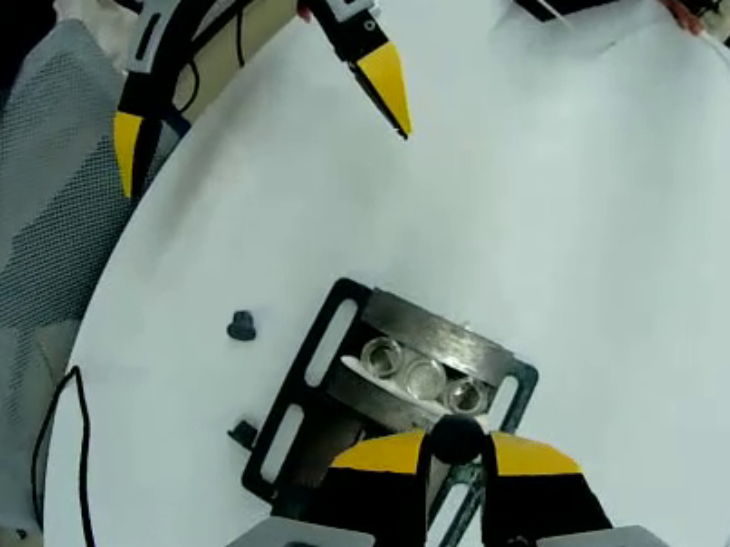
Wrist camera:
Prompt: Could you figure out which of the vials seen at (424, 370) and the stopper seen at (455, 433) is farther away? Answer in a sentence.
Response: I'd go with the vials.

Prompt: Is it the case that the surface at (629, 218) lies farther from the camera than the surface at (154, 57)? Reply YES or NO.
Response: YES

Prompt: Compute the depth of the surface at (714, 172) in camera coordinates. [mm] Tell me briefly.
Response: 234 mm from the camera.

